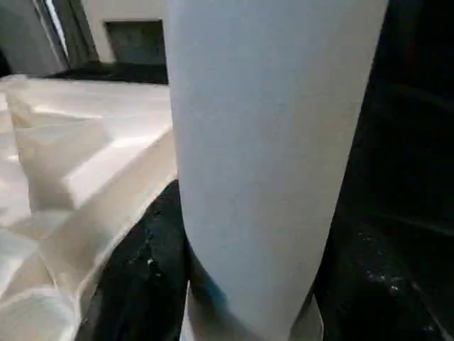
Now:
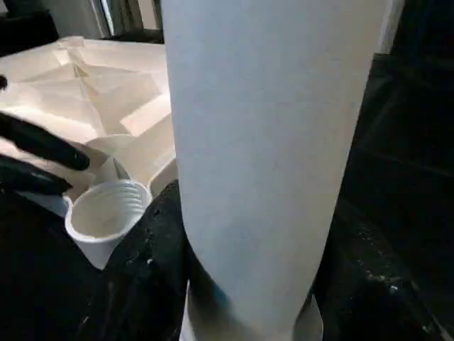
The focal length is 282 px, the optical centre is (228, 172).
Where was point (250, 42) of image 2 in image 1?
out of view
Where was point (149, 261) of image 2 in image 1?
on the gripper
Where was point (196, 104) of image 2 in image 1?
moved
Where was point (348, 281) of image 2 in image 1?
on the gripper
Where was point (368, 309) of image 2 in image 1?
on the gripper
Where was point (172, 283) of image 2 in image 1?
on the gripper
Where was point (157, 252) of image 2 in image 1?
on the gripper
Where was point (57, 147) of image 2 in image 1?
out of view
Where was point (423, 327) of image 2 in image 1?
on the gripper
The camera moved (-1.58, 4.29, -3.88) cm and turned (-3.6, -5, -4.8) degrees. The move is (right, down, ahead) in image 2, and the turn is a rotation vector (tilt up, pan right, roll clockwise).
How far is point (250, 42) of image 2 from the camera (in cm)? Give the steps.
In image 1: out of view, so can't triangulate
Depth by eye ≈ 4.5 cm
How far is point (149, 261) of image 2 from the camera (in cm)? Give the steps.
In image 1: it moves with the camera, so can't triangulate
Depth by eye ≈ 5.8 cm
